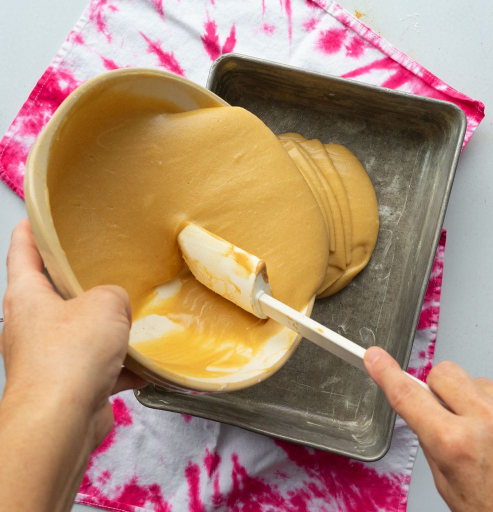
The white spatula handle sits 21in from the camera.
The ceramic mixing bowl is approximately 9in in width.
The width of the caramel colored batter is 10in.
